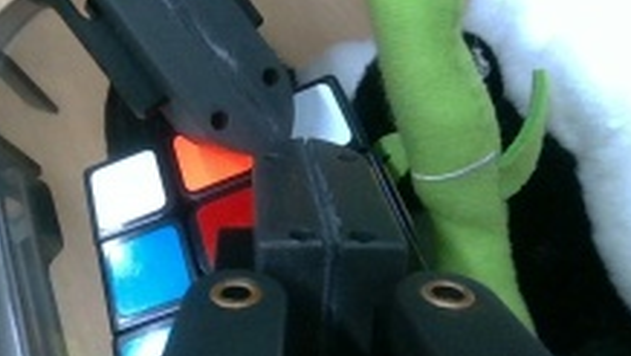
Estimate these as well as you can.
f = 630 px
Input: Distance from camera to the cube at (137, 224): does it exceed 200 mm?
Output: no
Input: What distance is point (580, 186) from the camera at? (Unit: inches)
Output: The depth is 5.4 in.
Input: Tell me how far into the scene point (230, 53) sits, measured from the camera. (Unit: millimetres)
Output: Close to 106 mm.
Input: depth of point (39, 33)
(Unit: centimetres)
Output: Roughly 13.6 cm from the viewpoint.
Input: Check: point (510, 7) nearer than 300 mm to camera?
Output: yes
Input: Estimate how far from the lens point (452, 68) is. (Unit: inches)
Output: It's 4.4 in away.
